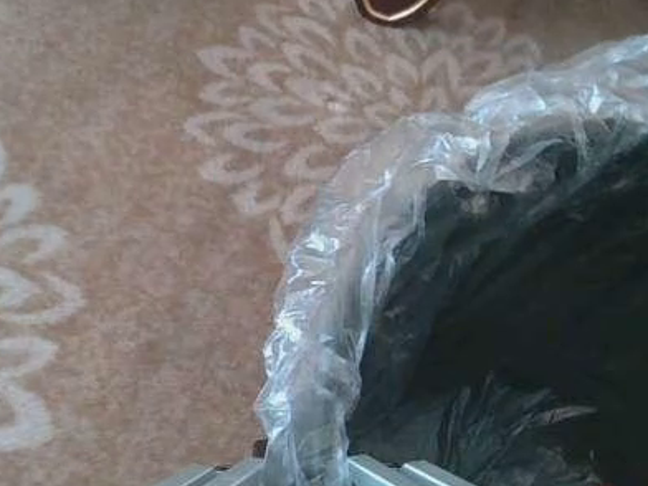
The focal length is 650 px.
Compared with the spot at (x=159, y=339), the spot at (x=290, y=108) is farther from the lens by 173 millimeters.
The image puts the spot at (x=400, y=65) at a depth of 714 millimeters.
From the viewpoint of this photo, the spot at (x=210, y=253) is 517 millimeters away.
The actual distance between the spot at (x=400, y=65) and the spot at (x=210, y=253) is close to 325 millimeters.
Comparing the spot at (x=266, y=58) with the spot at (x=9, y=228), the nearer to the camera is the spot at (x=9, y=228).
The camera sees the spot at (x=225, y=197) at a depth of 554 millimeters.
